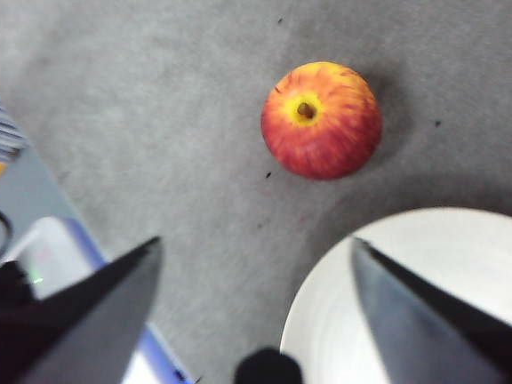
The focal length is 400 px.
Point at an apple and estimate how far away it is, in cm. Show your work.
Location: (322, 121)
Opposite edges: (281, 79), (364, 163)
Apparent size = sqrt((364 - 281)**2 + (163 - 79)**2) = 118 px
Real size ~ 7.1 cm
Distance from the camera = focal length * real size / apparent size = 400 * 7.1 / 118 = 24.1 cm
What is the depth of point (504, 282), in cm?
23.1
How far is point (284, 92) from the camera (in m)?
0.236
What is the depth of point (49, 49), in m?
0.424
